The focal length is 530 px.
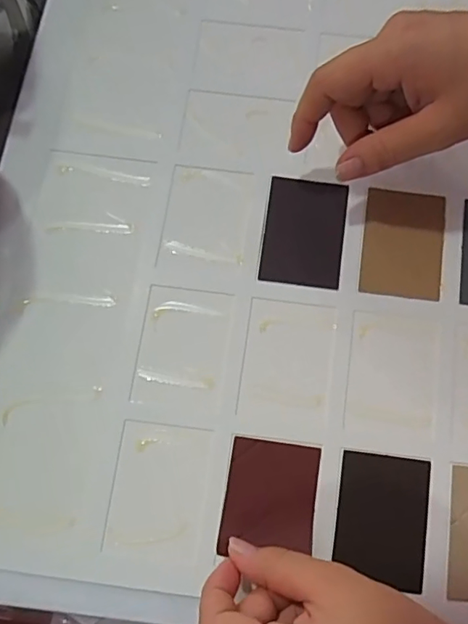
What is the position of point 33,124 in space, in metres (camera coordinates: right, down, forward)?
(-0.126, -0.118, 0.358)

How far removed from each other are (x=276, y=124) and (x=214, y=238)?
84 mm

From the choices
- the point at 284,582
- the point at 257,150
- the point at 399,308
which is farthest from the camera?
the point at 257,150

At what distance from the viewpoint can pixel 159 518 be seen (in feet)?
0.915

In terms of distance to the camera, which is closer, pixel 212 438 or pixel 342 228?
pixel 212 438

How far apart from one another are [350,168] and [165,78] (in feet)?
0.482

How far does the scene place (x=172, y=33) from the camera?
0.372 metres

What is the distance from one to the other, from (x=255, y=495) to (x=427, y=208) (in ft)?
0.655

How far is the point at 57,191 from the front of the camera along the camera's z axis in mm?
342

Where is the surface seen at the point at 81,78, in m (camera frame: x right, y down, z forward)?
(-0.098, -0.151, 0.367)

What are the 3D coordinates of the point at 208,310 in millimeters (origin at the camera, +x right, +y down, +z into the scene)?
(-14, 0, 313)

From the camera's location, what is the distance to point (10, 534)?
0.282m

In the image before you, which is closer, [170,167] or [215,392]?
[215,392]

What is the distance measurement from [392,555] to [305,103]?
24.3cm

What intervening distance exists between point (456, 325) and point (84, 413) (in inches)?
8.58

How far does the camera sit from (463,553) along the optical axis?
0.264 meters

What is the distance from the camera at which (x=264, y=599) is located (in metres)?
0.246

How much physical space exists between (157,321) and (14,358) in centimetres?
8.3

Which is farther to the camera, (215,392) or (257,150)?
(257,150)

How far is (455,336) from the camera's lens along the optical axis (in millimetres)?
299

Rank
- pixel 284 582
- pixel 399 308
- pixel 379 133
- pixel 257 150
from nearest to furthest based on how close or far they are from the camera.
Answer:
pixel 284 582 → pixel 379 133 → pixel 399 308 → pixel 257 150

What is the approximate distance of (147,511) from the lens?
0.922 ft

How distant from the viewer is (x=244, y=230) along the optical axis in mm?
329
